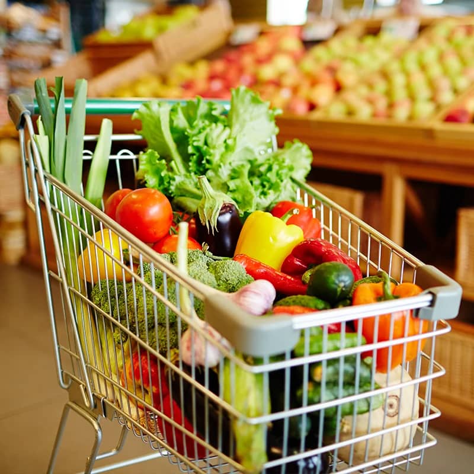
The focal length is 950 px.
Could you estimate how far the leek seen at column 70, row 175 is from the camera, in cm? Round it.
135 cm.

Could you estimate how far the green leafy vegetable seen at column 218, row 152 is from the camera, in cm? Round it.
148 cm.

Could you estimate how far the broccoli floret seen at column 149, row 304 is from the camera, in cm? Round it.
120 cm.

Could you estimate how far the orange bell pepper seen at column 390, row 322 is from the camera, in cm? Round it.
108 cm.

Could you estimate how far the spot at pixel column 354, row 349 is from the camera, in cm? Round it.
104 cm.

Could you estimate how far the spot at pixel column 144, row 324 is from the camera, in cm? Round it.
118 cm.

